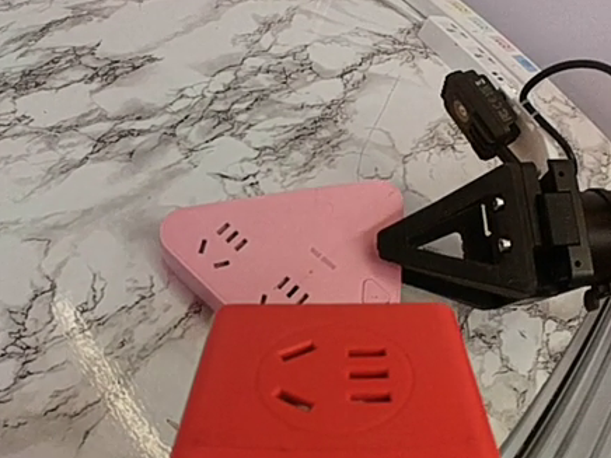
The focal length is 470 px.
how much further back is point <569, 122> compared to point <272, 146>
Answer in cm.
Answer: About 23.1 centimeters
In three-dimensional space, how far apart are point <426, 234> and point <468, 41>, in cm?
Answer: About 40.2 centimeters
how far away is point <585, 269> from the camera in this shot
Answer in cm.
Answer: About 19.8 centimeters
